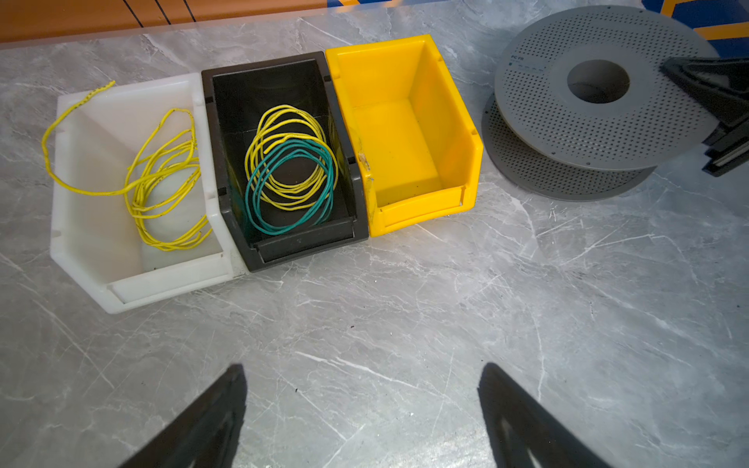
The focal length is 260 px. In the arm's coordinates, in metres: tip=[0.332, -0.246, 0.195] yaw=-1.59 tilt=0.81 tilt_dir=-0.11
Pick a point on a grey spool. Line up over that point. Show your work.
Grey spool: at (560, 181)
Going straight down, the gripper lands at: (346, 347)
Offset right in the picture ~ 0.260 m
Offset up in the picture ~ 0.175 m
Picture right, in the arm's axes = (cos(yaw), sin(yaw)) = (cos(-1.59), sin(-1.59)) = (-0.019, -1.000)
Picture up, in the arm's axes = (-sin(yaw), cos(yaw)) = (1.000, -0.019)
Move = offset right * picture right + offset up * picture up = 0.260 * (-0.019, -1.000) + 0.175 * (1.000, -0.019) = (0.170, -0.263) m
Goal = tip + move = (0.332, -0.246) + (0.170, -0.263) = (0.502, -0.509) m
Length of the move = sqrt(0.170**2 + (-0.263)**2) = 0.313 m
Lined up already (within 0.02 m)? 0.313 >= 0.02, so no
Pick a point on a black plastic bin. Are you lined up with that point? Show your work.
Black plastic bin: at (248, 88)
Going straight down, the gripper lands at: (346, 347)
Offset right in the picture ~ -0.107 m
Offset up in the picture ~ 0.237 m
Picture right, in the arm's axes = (cos(yaw), sin(yaw)) = (cos(-1.59), sin(-1.59)) = (-0.019, -1.000)
Picture up, in the arm's axes = (-sin(yaw), cos(yaw)) = (1.000, -0.019)
Move = offset right * picture right + offset up * picture up = -0.107 * (-0.019, -1.000) + 0.237 * (1.000, -0.019) = (0.239, 0.102) m
Goal = tip + move = (0.332, -0.246) + (0.239, 0.102) = (0.571, -0.144) m
Length of the move = sqrt(0.239**2 + 0.102**2) = 0.260 m
Lined up (within 0.02 m)? 0.260 >= 0.02, so no
